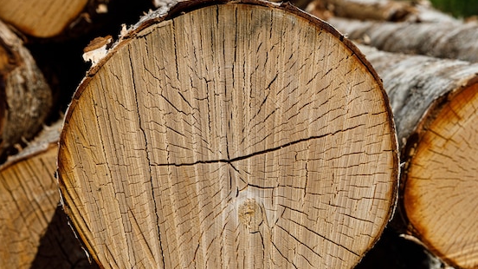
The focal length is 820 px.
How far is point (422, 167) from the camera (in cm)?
78.1
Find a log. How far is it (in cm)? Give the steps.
Pixel: (229, 159)
Edge pixels: (63, 198), (390, 122)
Size in the image = sqrt((390 - 63)**2 + (198 - 122)**2) = 336 px
Actual size ~ 28.0 cm
Depth = focal length * actual size / size in the image = 820 * 28.0 / 336 = 68.3 cm
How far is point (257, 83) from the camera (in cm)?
67.0
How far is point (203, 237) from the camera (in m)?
0.699
